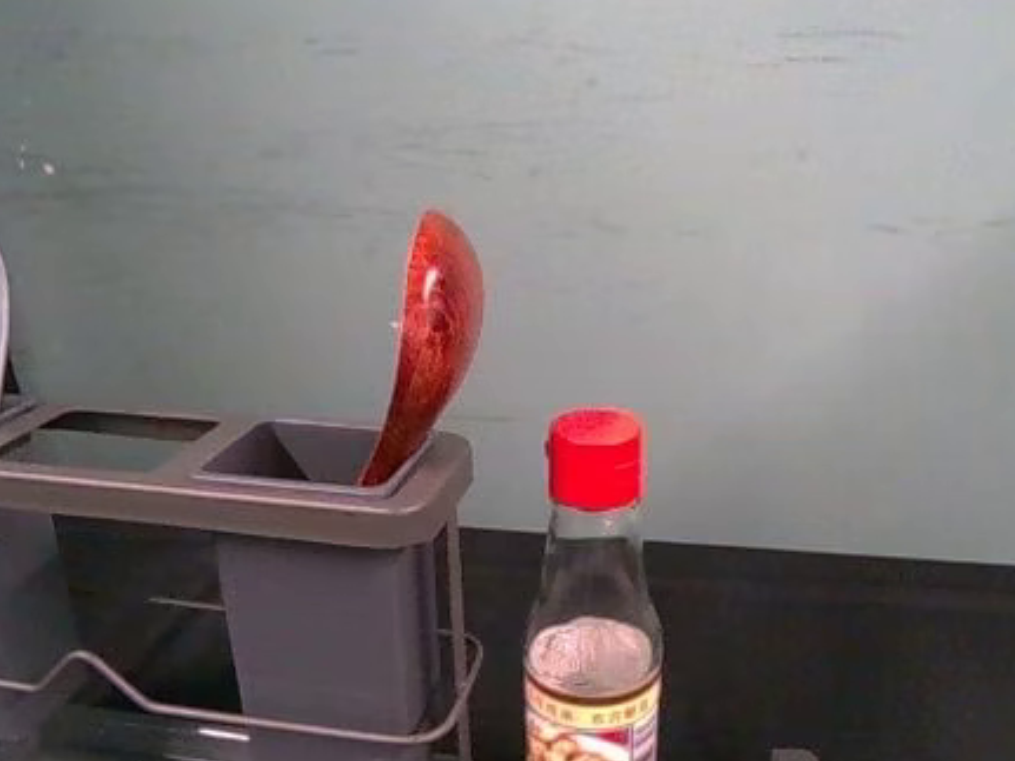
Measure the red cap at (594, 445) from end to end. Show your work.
True size ≈ 3.1 cm
Edges: (594, 408), (594, 510)
Size in pixels = 510 - 408 = 102 px
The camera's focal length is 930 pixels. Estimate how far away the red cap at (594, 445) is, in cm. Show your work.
Depth = focal length × true size / size in pixels = 930 × 3.1 / 102 = 28.3 cm
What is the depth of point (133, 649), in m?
0.477
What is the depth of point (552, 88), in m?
0.748
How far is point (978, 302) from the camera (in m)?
0.758
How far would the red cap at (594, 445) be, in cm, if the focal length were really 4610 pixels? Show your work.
Depth = focal length × true size / size in pixels = 4610 × 3.1 / 102 = 140.1 cm
